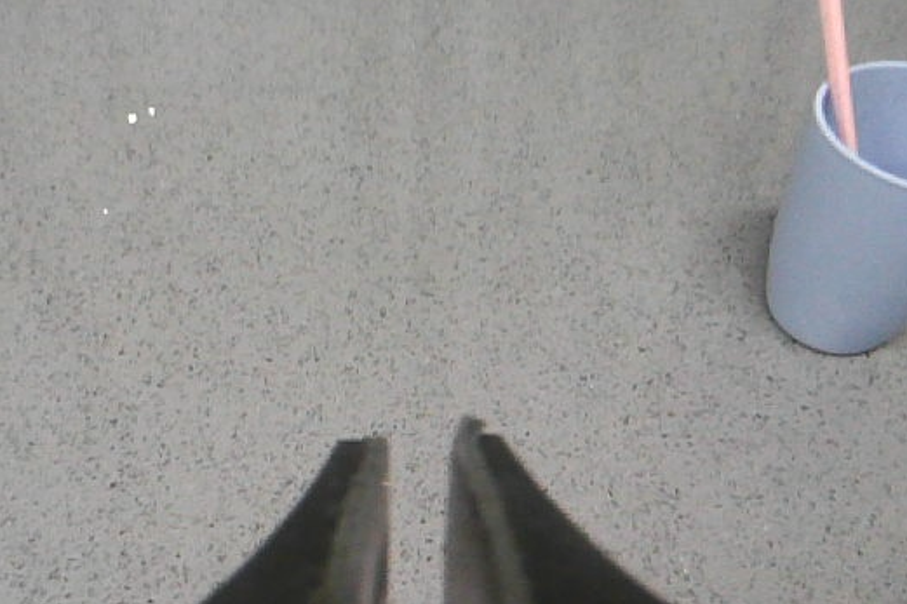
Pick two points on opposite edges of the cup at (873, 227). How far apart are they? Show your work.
Actual span ≈ 12.0 cm
Edges: (861, 352), (890, 61)
Span in pixels = √((890 - 861)² + (352 - 61)²) = 292 px
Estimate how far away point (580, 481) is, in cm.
33.5
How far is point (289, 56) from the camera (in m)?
0.53
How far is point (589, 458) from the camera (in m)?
0.34
